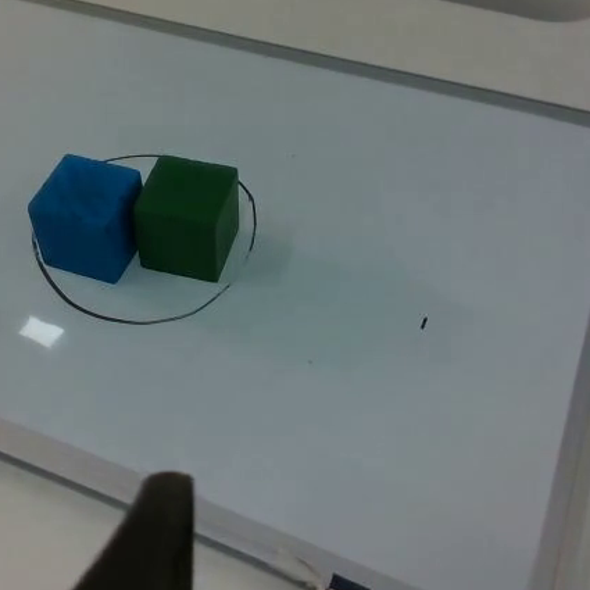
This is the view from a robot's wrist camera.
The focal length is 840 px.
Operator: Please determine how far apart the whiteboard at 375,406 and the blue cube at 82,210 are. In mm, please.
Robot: approx. 192mm
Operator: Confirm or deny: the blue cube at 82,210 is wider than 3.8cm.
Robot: yes
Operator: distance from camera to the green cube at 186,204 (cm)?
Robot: approx. 46.9cm
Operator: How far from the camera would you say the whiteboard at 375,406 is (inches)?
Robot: approx. 17.4in
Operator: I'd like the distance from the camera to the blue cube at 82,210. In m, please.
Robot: approx. 0.471m
